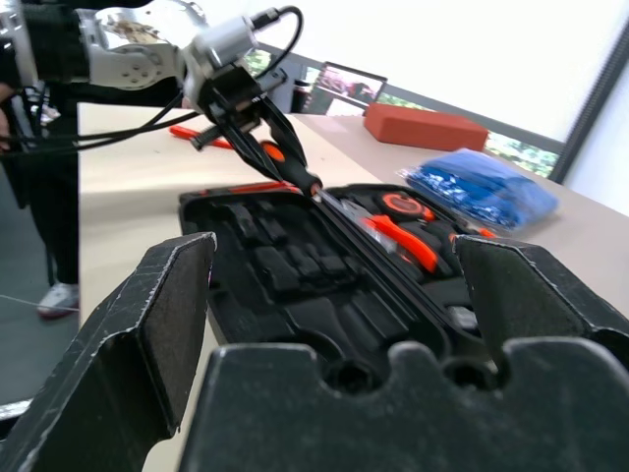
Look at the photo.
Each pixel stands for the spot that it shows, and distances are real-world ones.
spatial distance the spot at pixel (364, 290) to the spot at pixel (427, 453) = 27 centimetres
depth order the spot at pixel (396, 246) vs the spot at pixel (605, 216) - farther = The spot at pixel (605, 216)
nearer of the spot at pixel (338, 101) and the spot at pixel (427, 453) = The spot at pixel (427, 453)
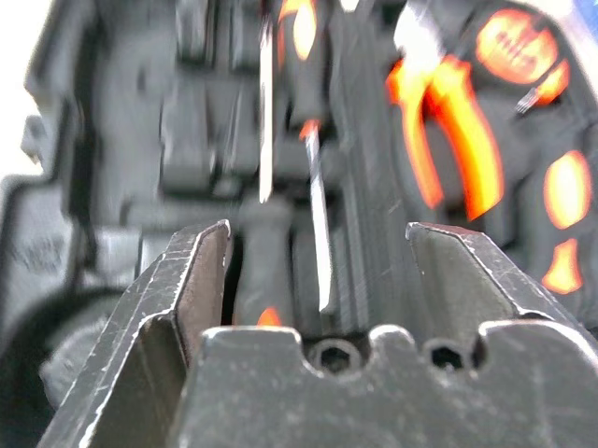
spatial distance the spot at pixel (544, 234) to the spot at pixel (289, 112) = 13 centimetres
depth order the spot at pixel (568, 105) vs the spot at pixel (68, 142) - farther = The spot at pixel (568, 105)
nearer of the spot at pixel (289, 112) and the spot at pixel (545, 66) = The spot at pixel (289, 112)
